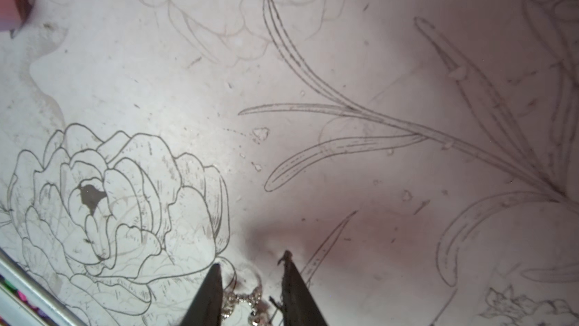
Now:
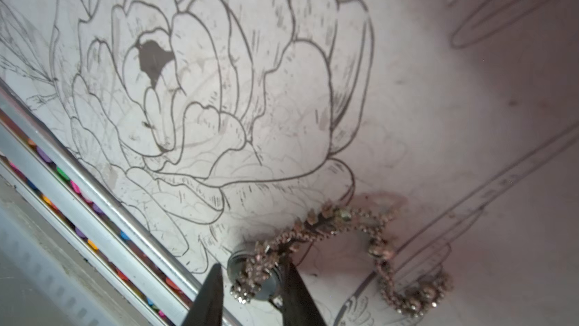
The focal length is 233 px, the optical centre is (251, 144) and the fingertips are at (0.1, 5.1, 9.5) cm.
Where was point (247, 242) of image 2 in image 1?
out of view
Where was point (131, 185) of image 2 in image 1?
[74, 289]
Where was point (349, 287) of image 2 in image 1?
out of view
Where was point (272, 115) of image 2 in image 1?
[176, 230]
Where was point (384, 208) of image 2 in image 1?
[256, 287]
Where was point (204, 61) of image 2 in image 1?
[127, 197]
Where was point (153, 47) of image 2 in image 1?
[91, 189]
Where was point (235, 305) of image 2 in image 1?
out of view
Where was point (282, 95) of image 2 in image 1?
[181, 218]
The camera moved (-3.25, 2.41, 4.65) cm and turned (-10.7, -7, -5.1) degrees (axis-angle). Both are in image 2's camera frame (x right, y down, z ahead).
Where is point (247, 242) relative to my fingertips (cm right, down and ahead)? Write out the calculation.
In image 1: out of view, so can't triangulate
Depth ≈ 10.4 cm
Right of the camera ≈ -0.2 cm
Down from the camera ≈ 4.0 cm
Offset = (right, down, depth) - fingertips = (-0.2, 4.0, 10.4) - (0.1, 5.1, 9.5) = (-0.3, -1.1, 0.9) cm
Between the fingers? maybe
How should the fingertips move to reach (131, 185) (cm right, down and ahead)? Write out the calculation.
In image 1: (74, 289)
Lens distortion: small, but non-square pixels can throw off triangulation
Depth ≈ 11.5 cm
Right of the camera = (x - centre x) × depth / focal length = (131 - 251) × 11.5 / 233 = -5.9 cm
Down from the camera = (y - centre y) × depth / focal length = (185 - 144) × 11.5 / 233 = 2.0 cm
Offset = (right, down, depth) - fingertips = (-5.9, 2.0, 11.5) - (0.1, 5.1, 9.5) = (-6.0, -3.1, 2.0) cm
Between the fingers? no
